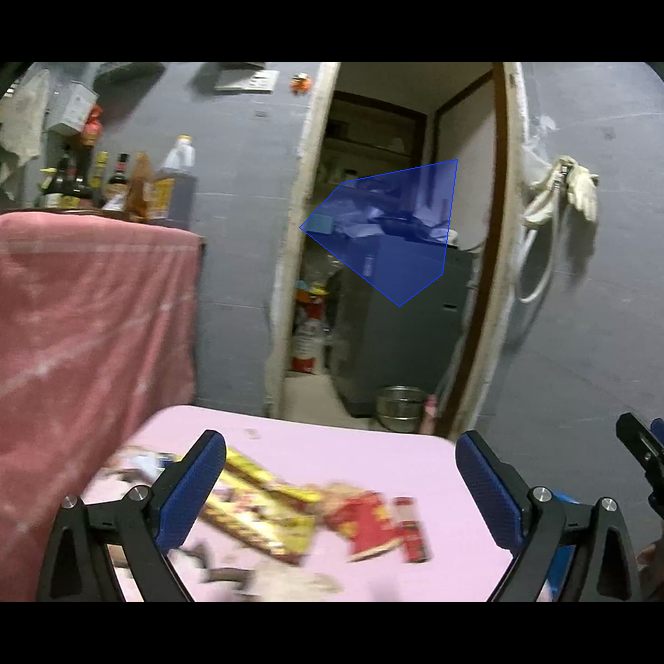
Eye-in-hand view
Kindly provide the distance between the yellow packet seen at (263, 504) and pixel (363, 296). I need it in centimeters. About 110.7 cm
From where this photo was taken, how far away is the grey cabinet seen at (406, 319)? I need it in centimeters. About 120.9 cm
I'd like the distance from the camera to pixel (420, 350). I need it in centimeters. About 125.6 cm
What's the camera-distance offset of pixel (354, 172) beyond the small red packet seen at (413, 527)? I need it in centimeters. About 165.6 cm
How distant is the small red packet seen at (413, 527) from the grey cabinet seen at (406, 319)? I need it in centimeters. About 105.4 cm
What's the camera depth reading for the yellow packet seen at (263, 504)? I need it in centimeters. About 20.0 cm
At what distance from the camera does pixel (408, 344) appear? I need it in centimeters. About 123.8 cm
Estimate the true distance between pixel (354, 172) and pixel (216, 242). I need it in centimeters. About 160.1 cm
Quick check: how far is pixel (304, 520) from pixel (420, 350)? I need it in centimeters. About 115.7 cm
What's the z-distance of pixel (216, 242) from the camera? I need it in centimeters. About 67.2 cm
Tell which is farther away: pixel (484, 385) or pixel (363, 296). Pixel (363, 296)
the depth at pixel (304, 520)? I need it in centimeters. About 18.5 cm
